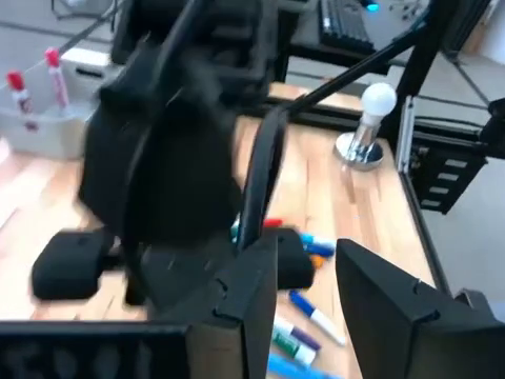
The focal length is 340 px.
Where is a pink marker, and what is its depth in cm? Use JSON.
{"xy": [51, 53], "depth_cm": 55.6}
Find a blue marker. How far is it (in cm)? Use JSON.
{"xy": [317, 316], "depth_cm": 40.7}
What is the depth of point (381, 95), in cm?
57.5
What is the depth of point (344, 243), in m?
0.102
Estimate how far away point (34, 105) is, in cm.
58.5
